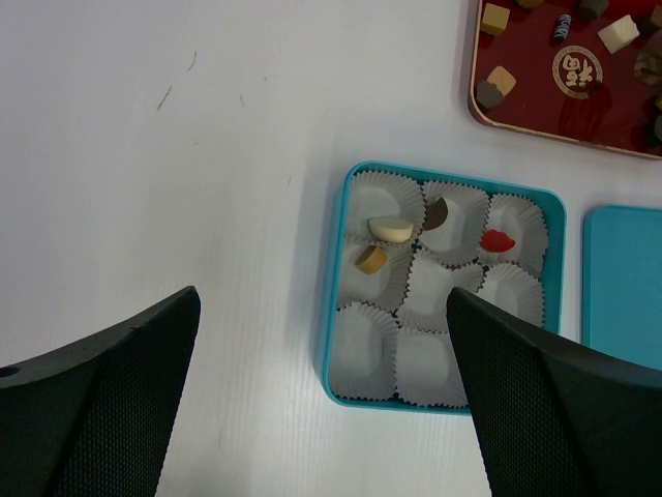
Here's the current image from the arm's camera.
### If you covered the half of the photo that doesn't show the gold emblem, which half would stay visible, right or left?
right

### If I'm facing the camera, should I look to my right or left of the vacant crinkled paper cup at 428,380 to find the gold emblem?
left

### If the arm jogs its gripper a bit to the left in the camera image, does that move it away from or toward the vacant crinkled paper cup?
away from

### Treating the picture as a map oriented with north at the top, which is further south: the gold emblem or the vacant crinkled paper cup?
the vacant crinkled paper cup

### A card covers exactly one half of the image, left or right. Which half must it be if the red tray at 607,119 is showing?
left

